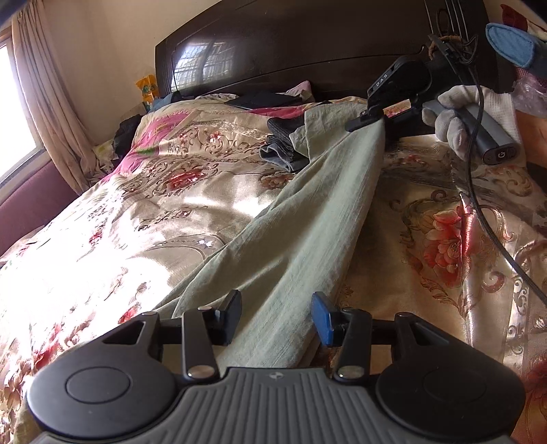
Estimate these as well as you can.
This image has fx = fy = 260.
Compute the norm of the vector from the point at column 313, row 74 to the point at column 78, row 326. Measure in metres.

About 0.919m, straight-line.

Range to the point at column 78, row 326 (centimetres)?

It's 26.3cm away.

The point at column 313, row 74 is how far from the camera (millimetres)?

It's roughly 728mm from the lens.

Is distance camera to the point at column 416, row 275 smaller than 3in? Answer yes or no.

no

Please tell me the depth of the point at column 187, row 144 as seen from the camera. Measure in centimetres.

I'd say 69.7cm.

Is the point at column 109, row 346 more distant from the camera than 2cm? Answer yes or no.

yes

